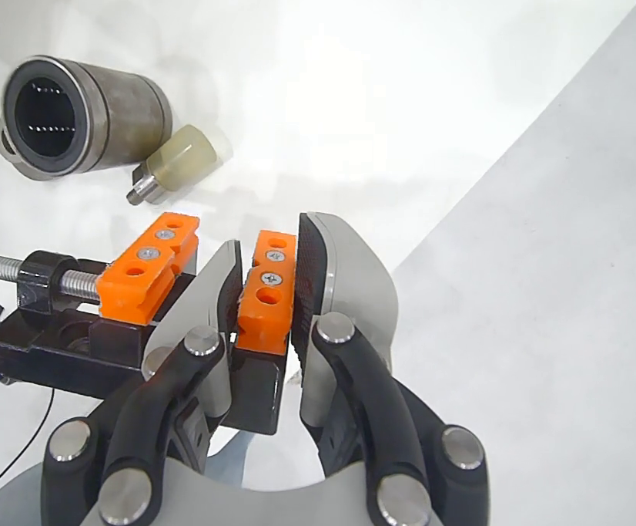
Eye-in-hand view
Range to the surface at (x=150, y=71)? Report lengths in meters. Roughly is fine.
It's about 0.20m away.
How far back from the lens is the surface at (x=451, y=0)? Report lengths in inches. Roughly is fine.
It's 6in away.
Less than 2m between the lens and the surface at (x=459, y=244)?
Yes.
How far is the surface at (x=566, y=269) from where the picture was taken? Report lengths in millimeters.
The depth is 795mm.
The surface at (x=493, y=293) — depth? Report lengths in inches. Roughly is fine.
Somewhere near 32in.
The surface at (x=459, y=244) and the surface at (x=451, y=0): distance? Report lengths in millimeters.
Best guess: 675mm.
